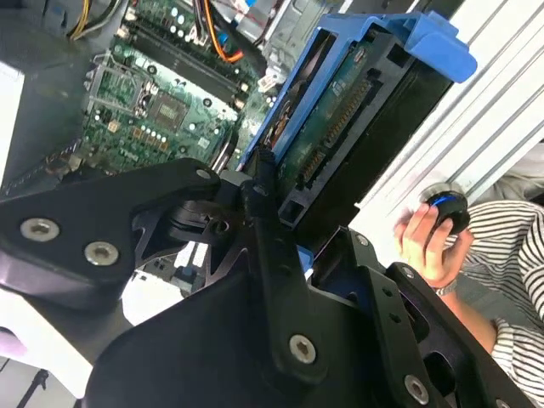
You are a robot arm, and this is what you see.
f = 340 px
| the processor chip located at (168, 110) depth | 42.8 centimetres. |
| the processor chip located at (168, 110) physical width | 4.1 centimetres. |
